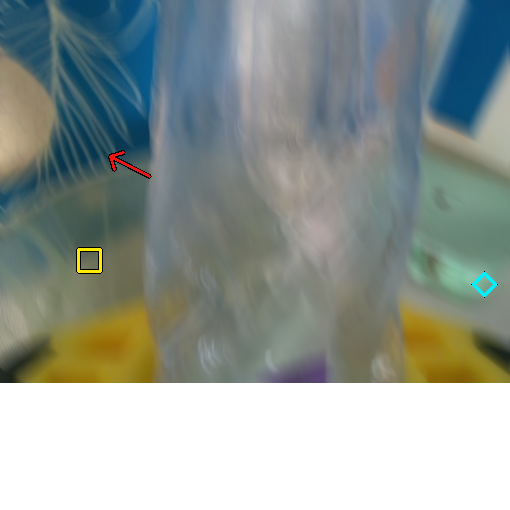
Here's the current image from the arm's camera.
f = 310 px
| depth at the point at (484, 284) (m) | 0.454 |
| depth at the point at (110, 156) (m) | 0.382 |
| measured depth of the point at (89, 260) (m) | 0.357 |
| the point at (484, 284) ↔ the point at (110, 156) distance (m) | 0.548 |
